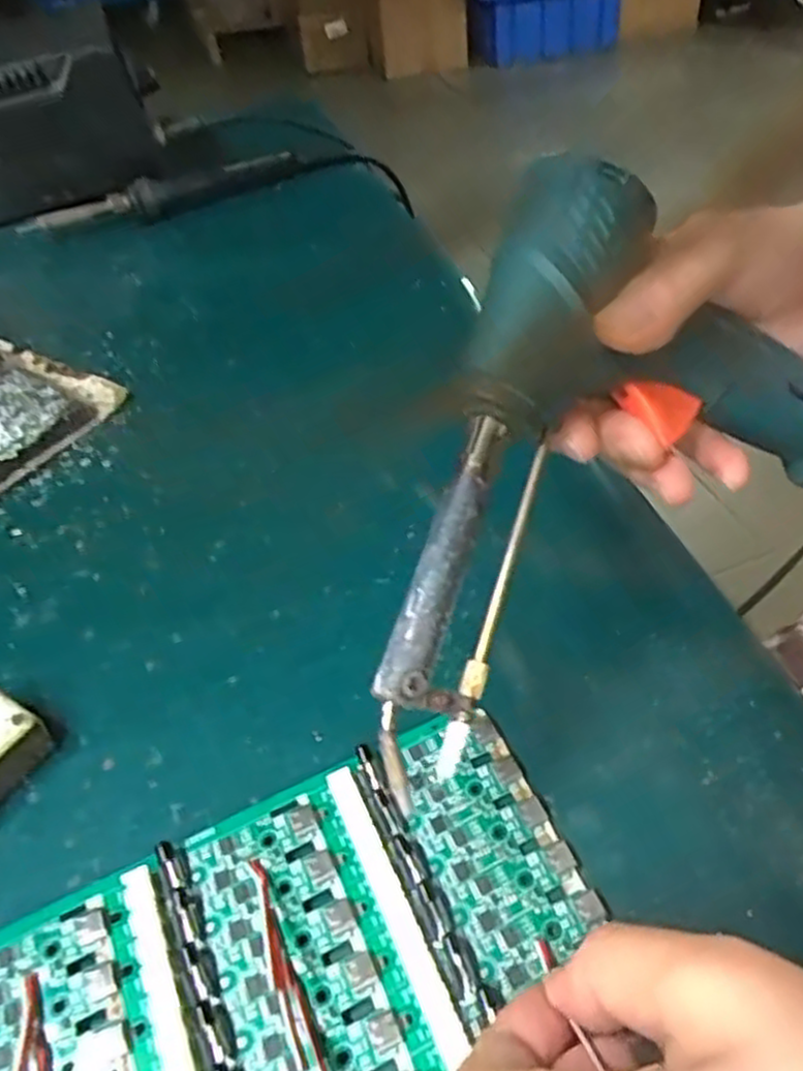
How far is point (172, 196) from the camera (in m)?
0.519
